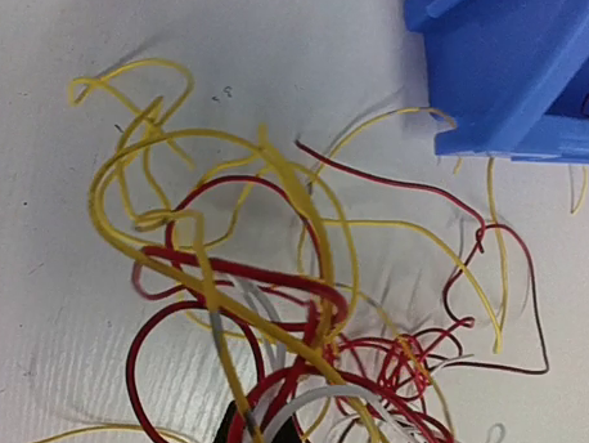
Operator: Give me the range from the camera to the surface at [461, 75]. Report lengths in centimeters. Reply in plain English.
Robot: From the lens, the surface at [461, 75] is about 16.0 cm away.
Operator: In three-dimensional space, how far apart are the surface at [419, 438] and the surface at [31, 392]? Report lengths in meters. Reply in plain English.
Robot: Between the surface at [419, 438] and the surface at [31, 392], the distance is 0.183 m.
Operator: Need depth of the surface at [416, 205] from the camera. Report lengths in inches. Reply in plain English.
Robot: The range from the camera to the surface at [416, 205] is 7.5 in.
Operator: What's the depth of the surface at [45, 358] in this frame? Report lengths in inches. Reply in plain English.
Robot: In this image, the depth of the surface at [45, 358] is roughly 6.0 in.
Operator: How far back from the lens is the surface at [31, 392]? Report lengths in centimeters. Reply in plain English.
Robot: The estimated depth of the surface at [31, 392] from the camera is 15.2 cm.
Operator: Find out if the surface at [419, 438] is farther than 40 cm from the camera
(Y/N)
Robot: N
